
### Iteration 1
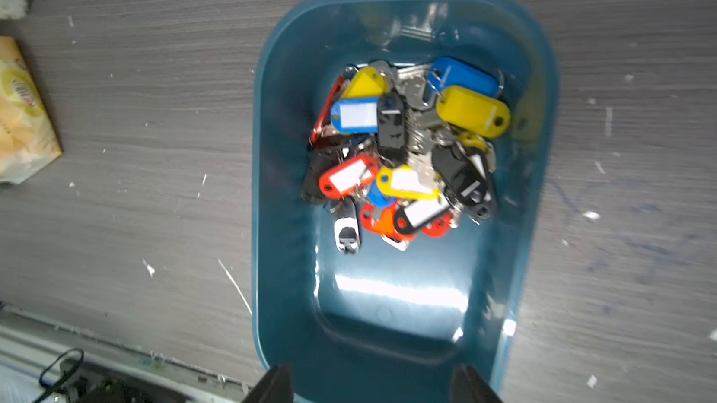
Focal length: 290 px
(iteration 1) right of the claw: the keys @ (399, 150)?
yes

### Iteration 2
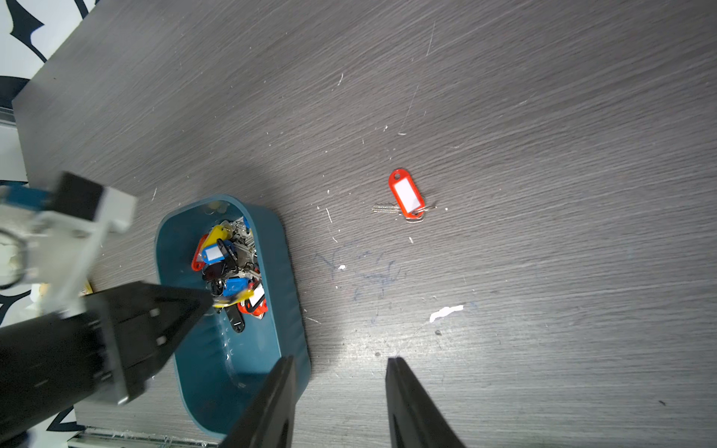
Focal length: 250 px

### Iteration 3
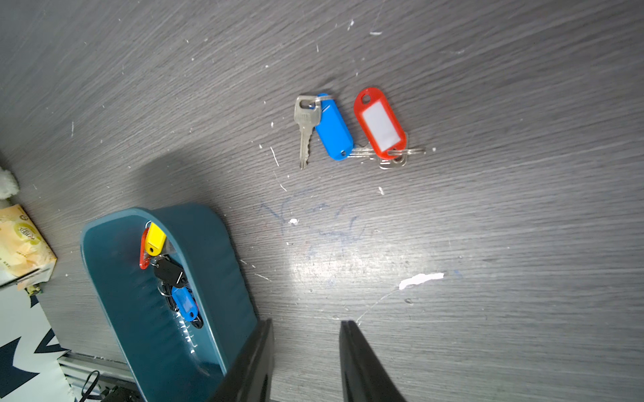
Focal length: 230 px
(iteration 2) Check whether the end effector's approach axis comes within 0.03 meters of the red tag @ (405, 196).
no
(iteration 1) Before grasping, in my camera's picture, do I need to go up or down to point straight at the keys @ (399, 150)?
up
